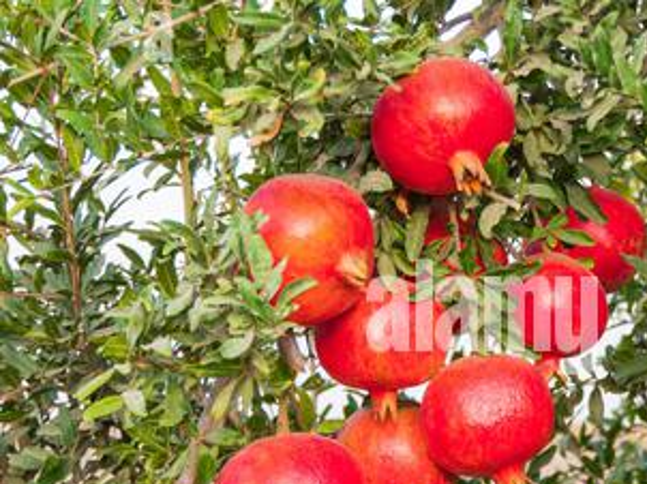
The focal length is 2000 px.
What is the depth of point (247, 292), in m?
1.092
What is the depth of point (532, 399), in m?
1.206
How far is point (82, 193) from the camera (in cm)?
146.7
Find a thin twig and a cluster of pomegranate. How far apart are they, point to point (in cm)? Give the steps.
Thin twig: pixel (69, 234), depth ~ 148.7 cm
Cluster of pomegranate: pixel (414, 341), depth ~ 120.3 cm
Offset in the image plane ~ 27.8 cm
Depth offset = 148.7 - 120.3 = 28.4 cm
Straight-line distance = sqrt(offset in the image plane**2 + depth offset**2) = sqrt(27.8**2 + 28.4**2) = 39.7 cm
